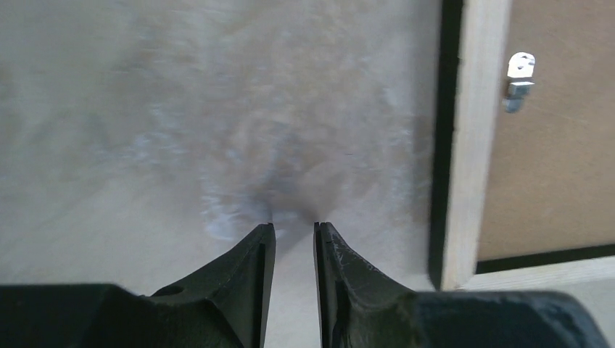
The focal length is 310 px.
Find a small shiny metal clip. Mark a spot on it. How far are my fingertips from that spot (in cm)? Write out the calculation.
Where the fingertips would meet: pixel (295, 229), depth ≈ 14.8 cm
Small shiny metal clip: pixel (521, 61), depth ≈ 13.0 cm
Ahead = object depth − fingertip depth = 13.0 − 14.8 = -1.8 cm
Right of the fingertips ≈ 9.6 cm
Down from the fingertips ≈ -7.3 cm
Total distance = √(ahead² + right² + down²) = √((-1.8)² + 9.6² + (-7.3)²) = 12.2 cm
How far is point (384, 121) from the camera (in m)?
0.137
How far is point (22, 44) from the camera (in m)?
0.117
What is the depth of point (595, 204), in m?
0.163
